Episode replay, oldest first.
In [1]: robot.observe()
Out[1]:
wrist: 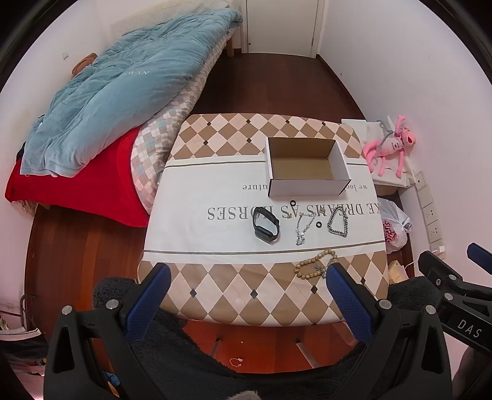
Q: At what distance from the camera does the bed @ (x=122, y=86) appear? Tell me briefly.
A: 0.397m or so.
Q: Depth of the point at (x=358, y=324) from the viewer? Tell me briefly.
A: Approximately 0.066m.
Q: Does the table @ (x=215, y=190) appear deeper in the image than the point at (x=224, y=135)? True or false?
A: false
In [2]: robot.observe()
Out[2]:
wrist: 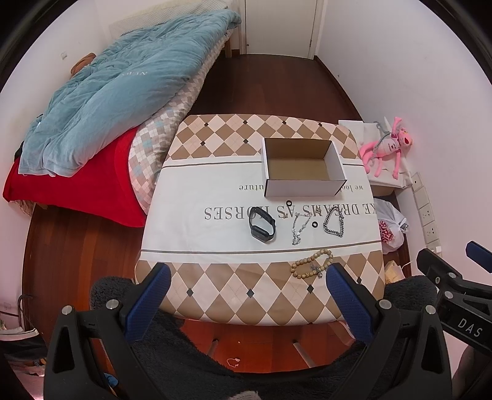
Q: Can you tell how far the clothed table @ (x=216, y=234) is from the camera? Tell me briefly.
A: About 0.394m.
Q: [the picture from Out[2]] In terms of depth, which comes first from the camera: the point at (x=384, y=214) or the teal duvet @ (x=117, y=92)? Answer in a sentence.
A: The teal duvet @ (x=117, y=92) is closest.
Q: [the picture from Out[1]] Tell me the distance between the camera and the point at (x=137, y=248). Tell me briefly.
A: Depth: 0.807m.
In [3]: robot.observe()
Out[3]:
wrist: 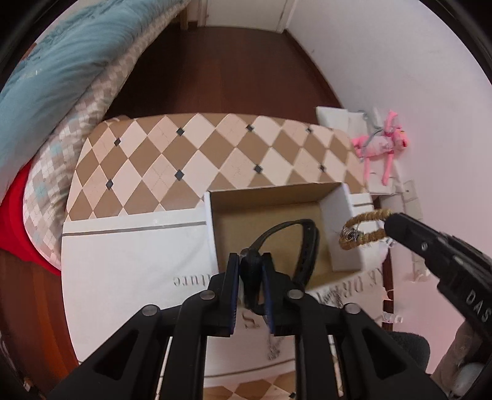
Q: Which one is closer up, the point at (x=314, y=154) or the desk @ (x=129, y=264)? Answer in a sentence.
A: The desk @ (x=129, y=264) is nearer the lens.
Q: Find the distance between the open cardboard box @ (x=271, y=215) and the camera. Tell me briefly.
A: Close to 0.270m.
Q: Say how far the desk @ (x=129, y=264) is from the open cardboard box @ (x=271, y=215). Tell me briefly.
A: 0.215m
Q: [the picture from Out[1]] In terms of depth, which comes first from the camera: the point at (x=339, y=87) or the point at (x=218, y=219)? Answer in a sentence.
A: The point at (x=218, y=219) is nearer the lens.
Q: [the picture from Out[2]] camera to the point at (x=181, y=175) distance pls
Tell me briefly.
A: 0.458m from the camera.
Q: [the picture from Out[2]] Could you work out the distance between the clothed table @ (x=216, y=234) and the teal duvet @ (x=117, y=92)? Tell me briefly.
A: About 0.524m apart.
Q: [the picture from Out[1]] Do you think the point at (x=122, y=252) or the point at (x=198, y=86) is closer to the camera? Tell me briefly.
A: Should be the point at (x=198, y=86).
